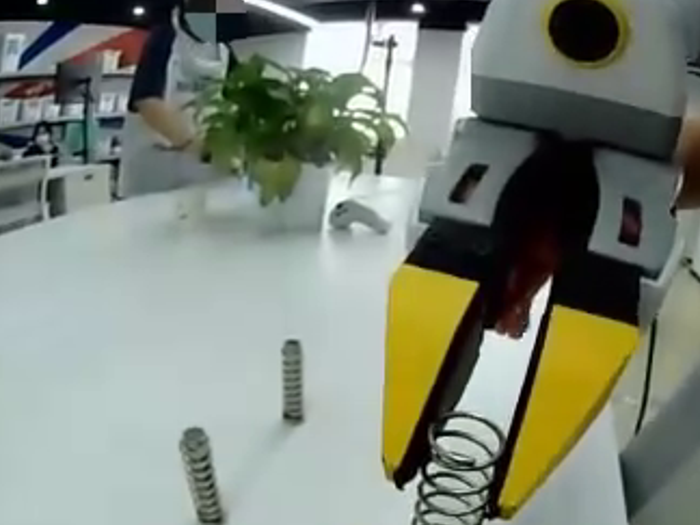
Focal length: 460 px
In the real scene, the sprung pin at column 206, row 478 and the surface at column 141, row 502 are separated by 5.7 cm, point to point.
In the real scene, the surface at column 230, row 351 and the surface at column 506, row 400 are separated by 23.8 cm, point to point.
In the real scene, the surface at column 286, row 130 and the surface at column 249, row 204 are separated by 42.5 cm, point to point.
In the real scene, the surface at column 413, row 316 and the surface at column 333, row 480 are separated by 15.9 cm, point to point.
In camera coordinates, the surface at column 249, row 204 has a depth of 116.8 cm.
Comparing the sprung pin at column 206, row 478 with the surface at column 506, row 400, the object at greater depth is the surface at column 506, row 400.
